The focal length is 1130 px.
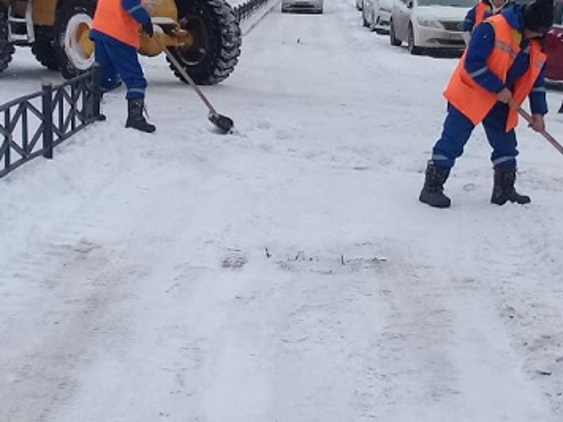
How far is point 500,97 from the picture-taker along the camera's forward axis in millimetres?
8317

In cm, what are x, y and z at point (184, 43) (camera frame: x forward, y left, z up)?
(1484, 128, 221)

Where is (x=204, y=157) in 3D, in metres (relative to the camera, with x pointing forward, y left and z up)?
(10.28, 0.70, 0.49)

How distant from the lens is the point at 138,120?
11.1m

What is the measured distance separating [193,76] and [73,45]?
5.92ft

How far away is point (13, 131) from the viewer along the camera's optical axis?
9.05 m

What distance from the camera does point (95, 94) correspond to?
36.6ft

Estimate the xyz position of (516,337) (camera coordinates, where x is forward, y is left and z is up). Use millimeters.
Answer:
(5721, -1186, -638)

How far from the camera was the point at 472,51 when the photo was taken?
8278 mm

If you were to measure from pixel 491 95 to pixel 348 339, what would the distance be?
11.0 feet

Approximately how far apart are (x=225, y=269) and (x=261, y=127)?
17.6 feet

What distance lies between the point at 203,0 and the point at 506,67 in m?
7.57

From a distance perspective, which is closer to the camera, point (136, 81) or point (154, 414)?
point (154, 414)

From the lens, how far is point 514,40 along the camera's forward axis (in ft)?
27.5

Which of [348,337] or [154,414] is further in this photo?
[348,337]

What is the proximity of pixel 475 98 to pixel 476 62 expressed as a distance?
28cm

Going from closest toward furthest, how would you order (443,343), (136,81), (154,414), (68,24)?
(154,414) < (443,343) < (136,81) < (68,24)

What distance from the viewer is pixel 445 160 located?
28.2 feet

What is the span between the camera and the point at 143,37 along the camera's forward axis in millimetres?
13996

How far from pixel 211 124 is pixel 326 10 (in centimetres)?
3307

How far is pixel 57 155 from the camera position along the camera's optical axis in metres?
9.38

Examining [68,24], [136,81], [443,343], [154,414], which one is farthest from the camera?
[68,24]
